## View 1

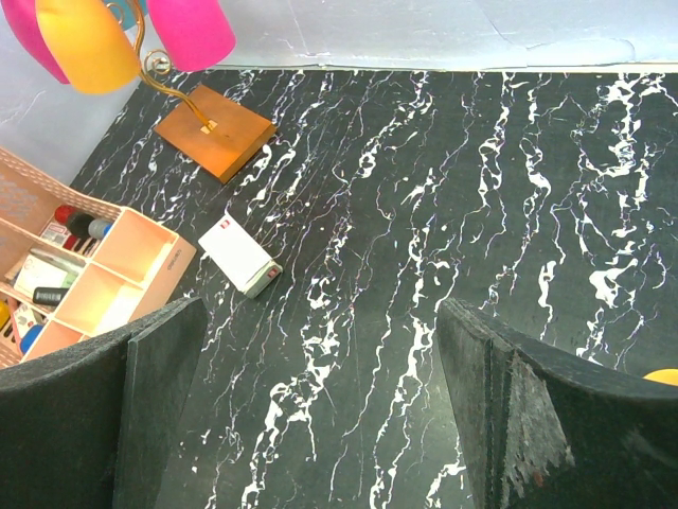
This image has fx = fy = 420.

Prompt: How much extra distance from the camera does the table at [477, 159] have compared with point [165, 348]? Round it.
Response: around 40 cm

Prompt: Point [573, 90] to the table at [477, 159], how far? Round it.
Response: around 15 cm

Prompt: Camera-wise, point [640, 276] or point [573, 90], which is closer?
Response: point [640, 276]

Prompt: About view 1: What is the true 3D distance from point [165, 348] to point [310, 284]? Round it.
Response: around 40 cm

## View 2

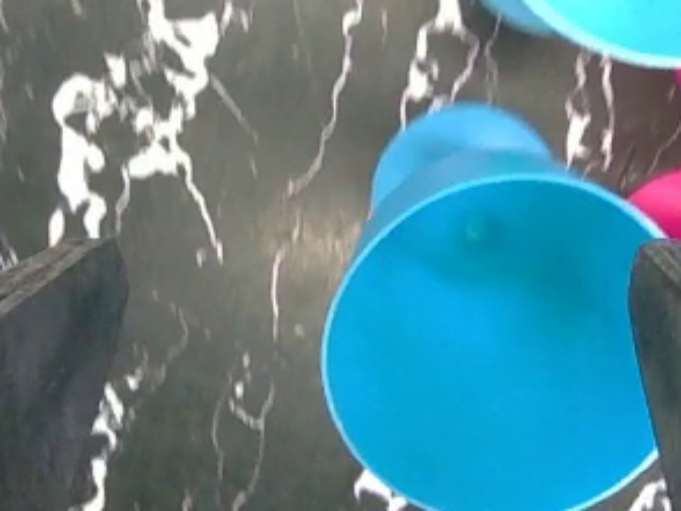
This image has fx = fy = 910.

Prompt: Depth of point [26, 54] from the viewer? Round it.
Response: around 36 cm

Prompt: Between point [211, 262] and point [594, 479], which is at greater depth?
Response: point [211, 262]

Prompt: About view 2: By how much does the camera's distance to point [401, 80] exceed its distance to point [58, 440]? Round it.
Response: around 22 cm

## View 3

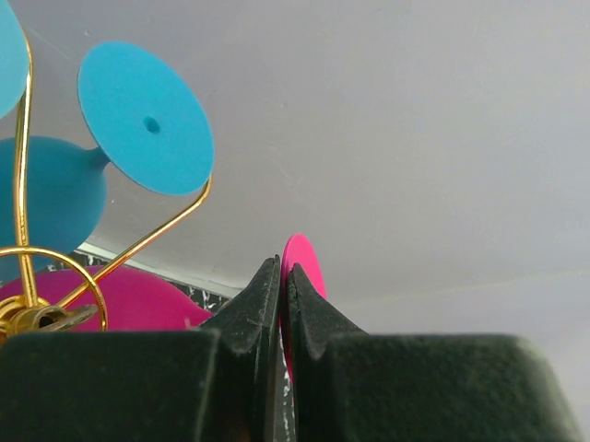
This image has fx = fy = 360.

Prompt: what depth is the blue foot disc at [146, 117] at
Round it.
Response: around 17 cm

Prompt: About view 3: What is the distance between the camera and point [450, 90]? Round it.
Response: around 33 cm

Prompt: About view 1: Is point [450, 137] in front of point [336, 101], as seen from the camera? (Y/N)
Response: Y

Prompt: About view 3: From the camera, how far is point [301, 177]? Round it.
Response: around 43 cm

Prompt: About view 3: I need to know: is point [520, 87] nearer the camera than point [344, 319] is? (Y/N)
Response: N

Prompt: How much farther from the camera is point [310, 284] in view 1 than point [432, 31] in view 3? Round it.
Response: 24 cm

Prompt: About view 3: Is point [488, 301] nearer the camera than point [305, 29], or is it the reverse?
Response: point [305, 29]

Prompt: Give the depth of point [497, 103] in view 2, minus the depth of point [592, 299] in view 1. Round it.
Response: -6 cm

